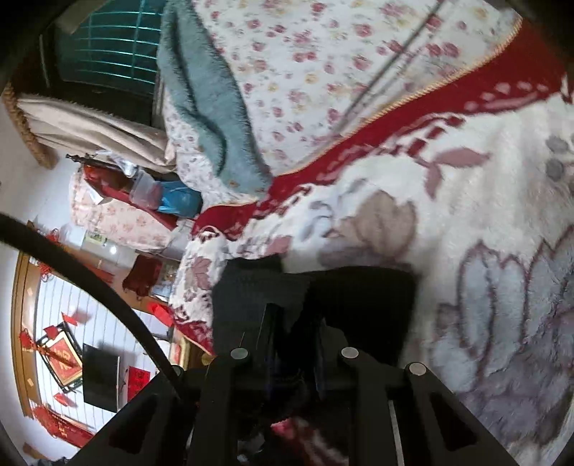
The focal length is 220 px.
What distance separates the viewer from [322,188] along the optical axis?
0.330m

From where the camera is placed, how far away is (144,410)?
48 mm

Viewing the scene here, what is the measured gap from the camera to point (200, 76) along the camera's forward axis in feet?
1.292

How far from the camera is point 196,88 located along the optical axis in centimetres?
43.6

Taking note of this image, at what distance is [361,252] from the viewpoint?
0.642ft

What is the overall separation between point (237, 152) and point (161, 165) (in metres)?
0.704

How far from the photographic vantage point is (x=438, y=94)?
0.183 m

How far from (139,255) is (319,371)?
6.267 ft

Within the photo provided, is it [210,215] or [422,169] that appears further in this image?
[210,215]

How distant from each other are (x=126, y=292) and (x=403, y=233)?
1927mm

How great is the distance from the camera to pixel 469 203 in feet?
0.382

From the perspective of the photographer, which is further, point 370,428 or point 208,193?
point 208,193

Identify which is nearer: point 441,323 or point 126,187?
point 441,323

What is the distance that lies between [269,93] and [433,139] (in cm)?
36.3

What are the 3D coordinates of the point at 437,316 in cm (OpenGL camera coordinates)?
(9.4, -4.0, -11.3)

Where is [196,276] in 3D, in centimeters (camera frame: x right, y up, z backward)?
(-32.2, -8.2, -72.8)

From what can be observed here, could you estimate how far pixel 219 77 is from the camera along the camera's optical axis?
1.264 feet
